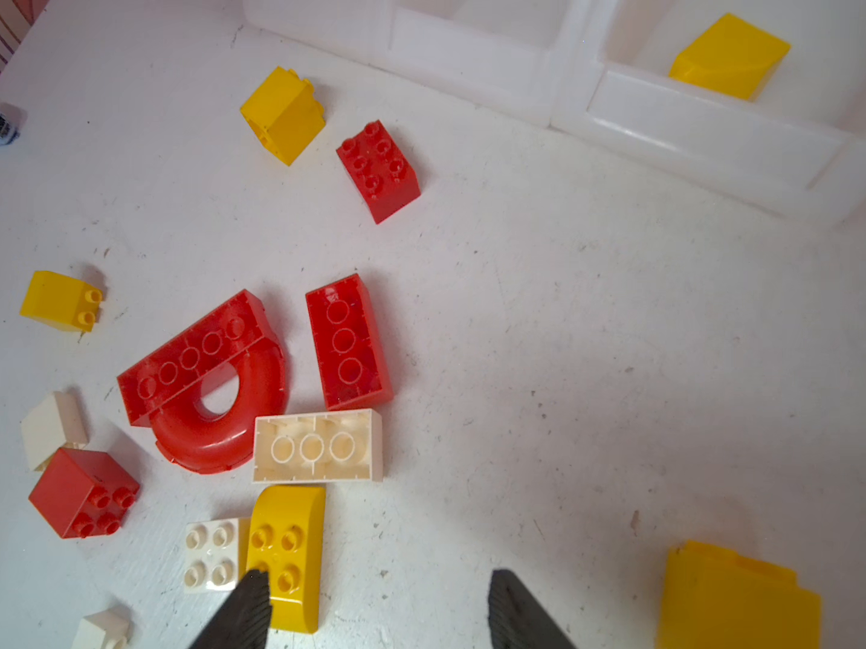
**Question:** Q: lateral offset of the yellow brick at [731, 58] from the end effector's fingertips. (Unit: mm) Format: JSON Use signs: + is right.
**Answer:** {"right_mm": 158}

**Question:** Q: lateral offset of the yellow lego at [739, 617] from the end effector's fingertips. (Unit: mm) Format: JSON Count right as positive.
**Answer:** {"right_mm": 122}

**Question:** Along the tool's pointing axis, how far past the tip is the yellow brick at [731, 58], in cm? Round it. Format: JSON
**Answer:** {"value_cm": 16}

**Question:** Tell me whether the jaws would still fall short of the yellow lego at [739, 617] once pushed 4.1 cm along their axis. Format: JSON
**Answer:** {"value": false}

